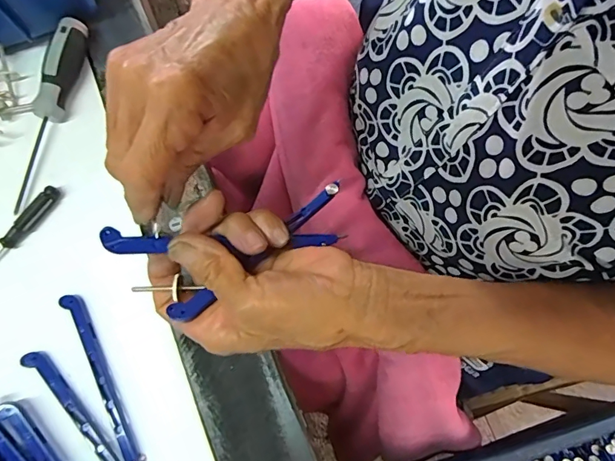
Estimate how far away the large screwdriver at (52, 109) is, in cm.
31.4
